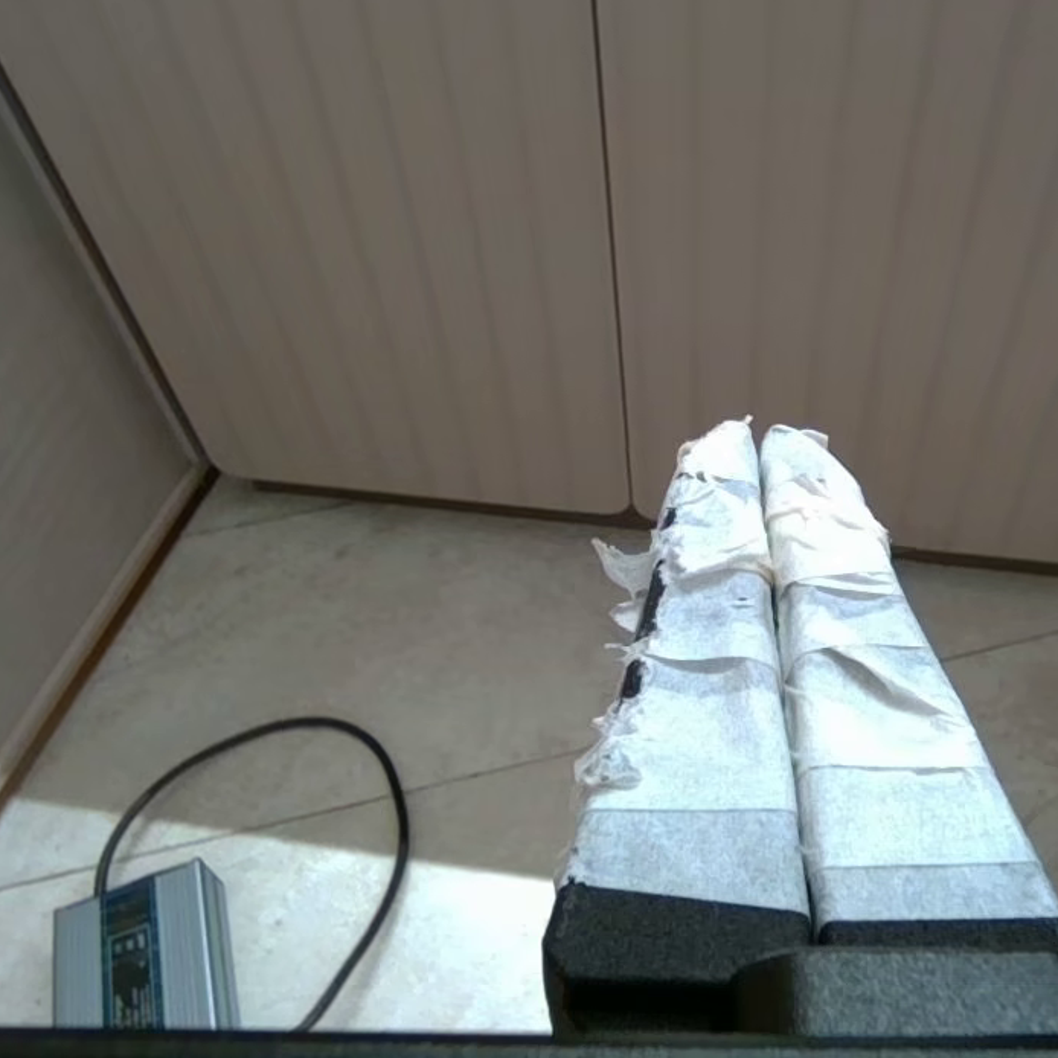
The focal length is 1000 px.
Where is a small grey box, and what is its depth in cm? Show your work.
Location: (141, 938)
Endpoints: (54, 944), (229, 944)
Size in the image = 229 - 54 = 175 px
Real size ≈ 12.2 cm
Depth = focal length × real size / size in the image = 1000 × 12.2 / 175 = 69.7 cm
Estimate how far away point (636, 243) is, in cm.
72.7
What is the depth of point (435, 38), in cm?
63.2
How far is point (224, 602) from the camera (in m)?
0.97
